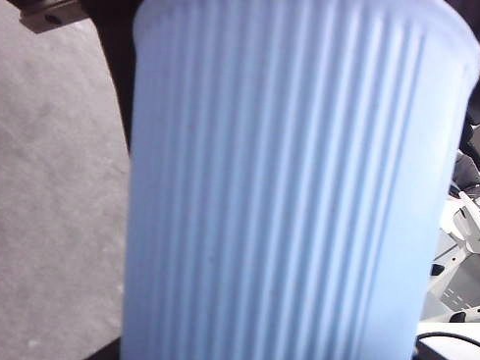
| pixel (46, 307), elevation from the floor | 0.0 centimetres |
